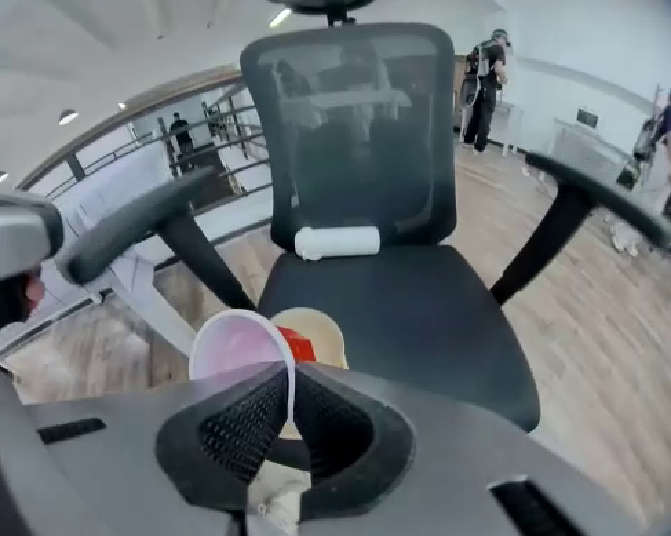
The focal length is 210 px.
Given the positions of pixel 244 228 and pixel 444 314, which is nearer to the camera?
pixel 444 314

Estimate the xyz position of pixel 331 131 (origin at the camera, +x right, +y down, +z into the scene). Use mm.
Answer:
(1, -315, 433)

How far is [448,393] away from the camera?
283 mm

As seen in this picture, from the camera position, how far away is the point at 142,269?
0.231 meters

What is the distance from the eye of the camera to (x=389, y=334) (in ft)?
1.208

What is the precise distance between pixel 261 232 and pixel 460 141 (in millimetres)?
3378

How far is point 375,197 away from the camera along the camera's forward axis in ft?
1.635

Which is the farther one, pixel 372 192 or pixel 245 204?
pixel 245 204

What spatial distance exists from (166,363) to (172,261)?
2.406 feet

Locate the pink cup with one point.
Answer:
(240, 347)

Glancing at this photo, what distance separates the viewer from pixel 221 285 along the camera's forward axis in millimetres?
330

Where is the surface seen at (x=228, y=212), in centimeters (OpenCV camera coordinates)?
(-81.9, -43.2, 143.2)

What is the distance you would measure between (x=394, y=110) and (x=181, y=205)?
487 millimetres

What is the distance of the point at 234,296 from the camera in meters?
0.373

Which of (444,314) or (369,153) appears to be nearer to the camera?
(444,314)

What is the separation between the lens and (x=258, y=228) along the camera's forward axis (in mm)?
1436

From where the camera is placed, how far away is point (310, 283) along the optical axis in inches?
18.46

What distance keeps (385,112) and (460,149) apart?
122.08 inches
